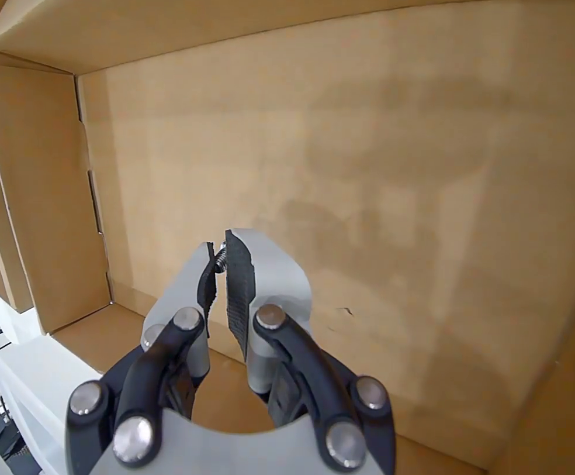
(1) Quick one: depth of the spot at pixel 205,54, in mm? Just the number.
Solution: 147
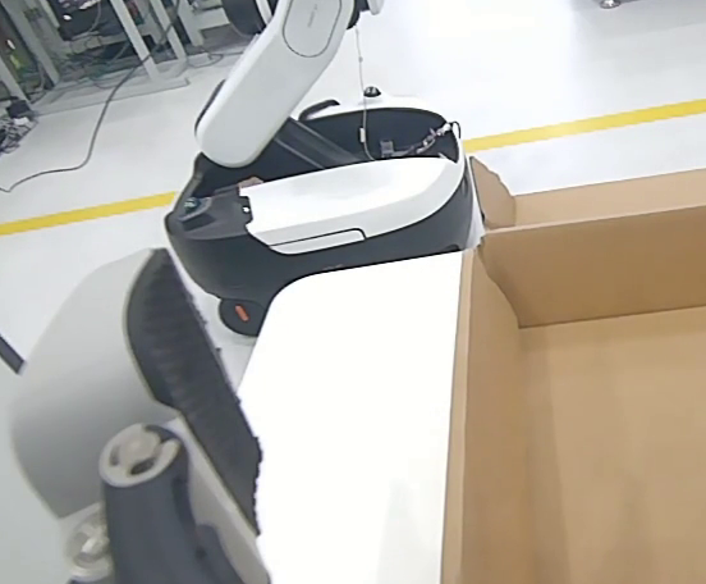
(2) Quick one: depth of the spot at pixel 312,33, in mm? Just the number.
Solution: 1260
